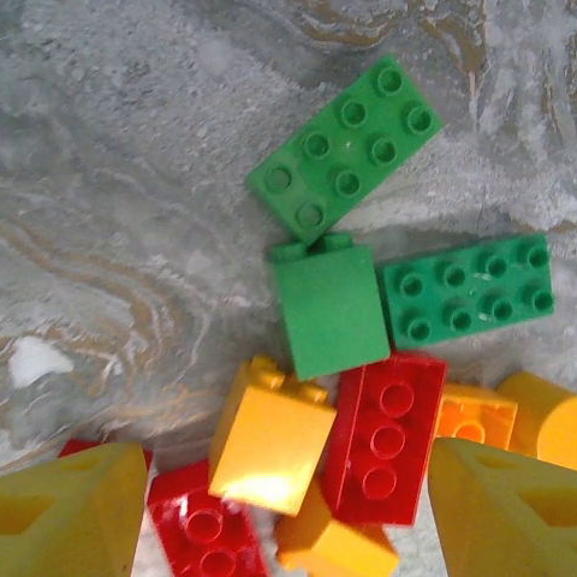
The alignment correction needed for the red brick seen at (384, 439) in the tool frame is 3.7 cm right and 5.2 cm down.
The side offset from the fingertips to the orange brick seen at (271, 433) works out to 0.4 cm left.
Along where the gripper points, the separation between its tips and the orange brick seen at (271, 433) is 4.9 cm.
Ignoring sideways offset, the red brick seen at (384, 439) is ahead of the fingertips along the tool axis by 6.4 cm.
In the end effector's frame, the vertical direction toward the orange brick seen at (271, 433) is down.
